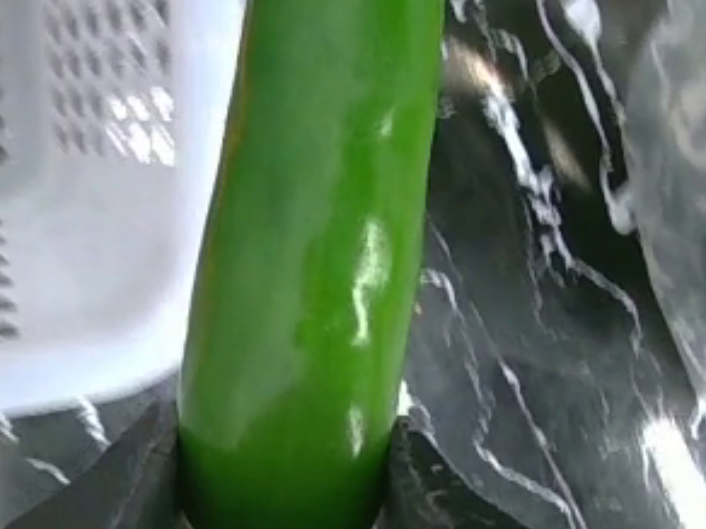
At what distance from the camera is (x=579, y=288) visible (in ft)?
1.241

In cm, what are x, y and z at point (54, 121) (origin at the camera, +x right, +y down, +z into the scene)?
(-8.9, -4.3, 27.9)

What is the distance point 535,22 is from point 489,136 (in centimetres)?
4.4

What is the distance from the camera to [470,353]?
36.5 centimetres

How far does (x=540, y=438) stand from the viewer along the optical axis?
1.260 ft

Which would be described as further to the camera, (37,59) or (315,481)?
(37,59)

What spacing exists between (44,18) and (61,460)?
144 millimetres

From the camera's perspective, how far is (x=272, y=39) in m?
0.122

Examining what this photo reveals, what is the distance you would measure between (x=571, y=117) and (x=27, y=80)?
198mm

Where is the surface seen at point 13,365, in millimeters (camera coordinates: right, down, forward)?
(-73, 22, 199)

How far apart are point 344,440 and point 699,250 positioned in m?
0.314

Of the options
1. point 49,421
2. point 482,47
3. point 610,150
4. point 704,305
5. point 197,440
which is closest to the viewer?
point 197,440

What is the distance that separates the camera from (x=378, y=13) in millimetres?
121

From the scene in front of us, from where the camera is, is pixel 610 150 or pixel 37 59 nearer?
pixel 37 59

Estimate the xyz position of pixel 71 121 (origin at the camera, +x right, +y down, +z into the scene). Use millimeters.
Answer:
(-80, -41, 266)

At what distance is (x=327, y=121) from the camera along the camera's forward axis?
0.393ft

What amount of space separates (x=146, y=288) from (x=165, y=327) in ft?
0.034

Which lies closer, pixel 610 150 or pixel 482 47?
pixel 482 47

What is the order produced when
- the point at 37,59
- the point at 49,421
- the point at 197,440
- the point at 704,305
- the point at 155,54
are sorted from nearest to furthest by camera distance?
1. the point at 197,440
2. the point at 155,54
3. the point at 37,59
4. the point at 49,421
5. the point at 704,305

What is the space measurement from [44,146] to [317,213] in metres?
0.191

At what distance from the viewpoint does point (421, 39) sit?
0.125 meters

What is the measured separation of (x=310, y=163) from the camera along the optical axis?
0.392 feet

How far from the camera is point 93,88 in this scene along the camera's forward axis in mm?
249
